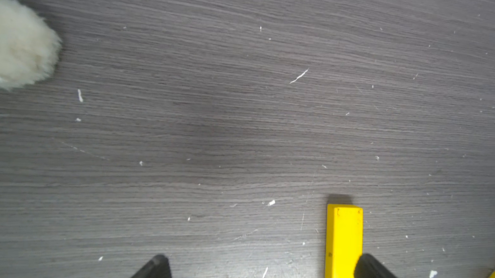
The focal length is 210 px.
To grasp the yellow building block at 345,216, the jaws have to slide right.
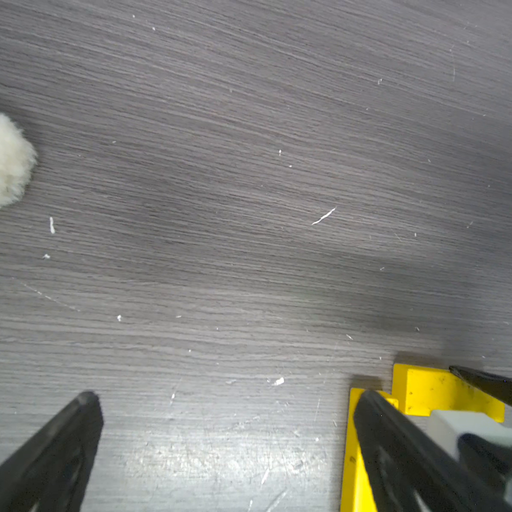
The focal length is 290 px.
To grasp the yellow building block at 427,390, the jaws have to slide right.
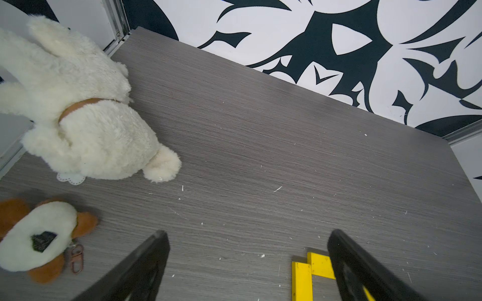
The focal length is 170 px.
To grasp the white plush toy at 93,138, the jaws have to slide left.
